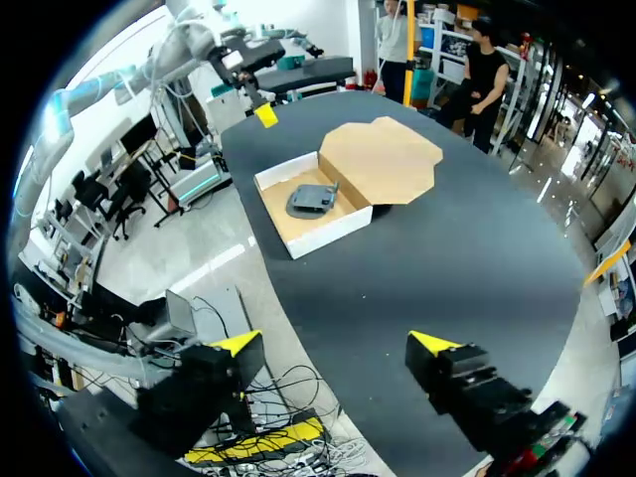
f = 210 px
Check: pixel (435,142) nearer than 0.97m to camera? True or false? True
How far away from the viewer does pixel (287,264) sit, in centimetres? About 31.9cm
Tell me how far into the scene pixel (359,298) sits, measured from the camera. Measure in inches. About 11.2in
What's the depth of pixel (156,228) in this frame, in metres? About 1.515m
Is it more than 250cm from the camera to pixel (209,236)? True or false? False
